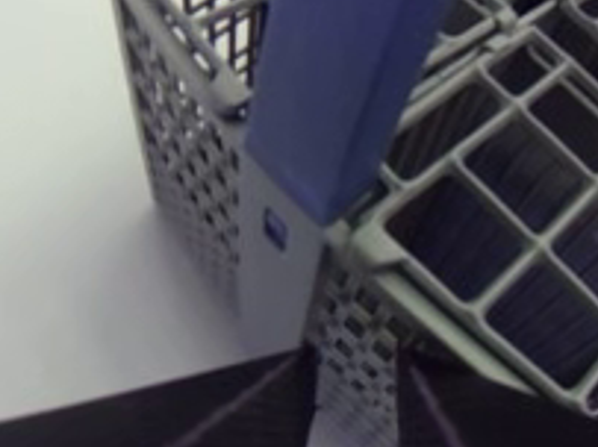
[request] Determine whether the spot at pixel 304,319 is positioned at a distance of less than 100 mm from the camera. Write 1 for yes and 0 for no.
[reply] 0
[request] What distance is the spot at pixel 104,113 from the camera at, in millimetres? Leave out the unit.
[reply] 245
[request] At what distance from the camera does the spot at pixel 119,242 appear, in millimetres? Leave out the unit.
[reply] 222
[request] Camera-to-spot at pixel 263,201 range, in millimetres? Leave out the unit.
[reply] 125
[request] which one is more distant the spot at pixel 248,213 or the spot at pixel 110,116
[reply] spot at pixel 110,116
